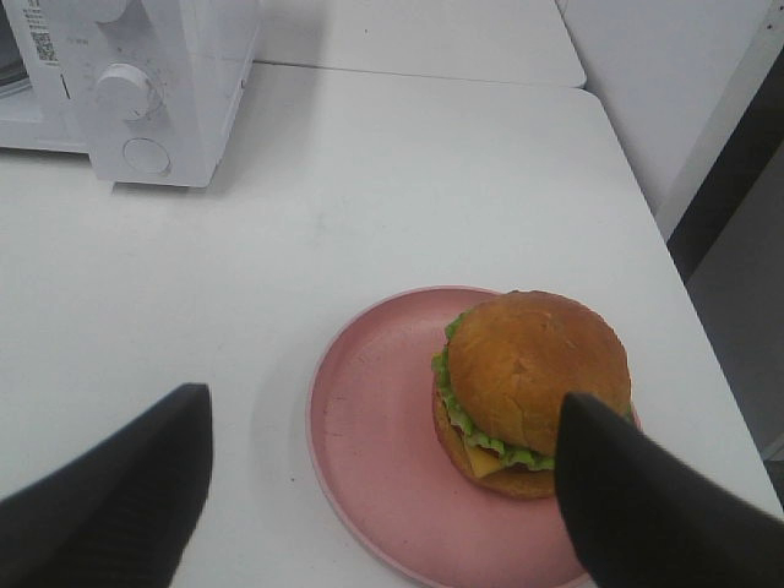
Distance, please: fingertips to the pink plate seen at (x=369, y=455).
About 24.7 cm.
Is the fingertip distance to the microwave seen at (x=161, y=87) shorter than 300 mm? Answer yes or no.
No.
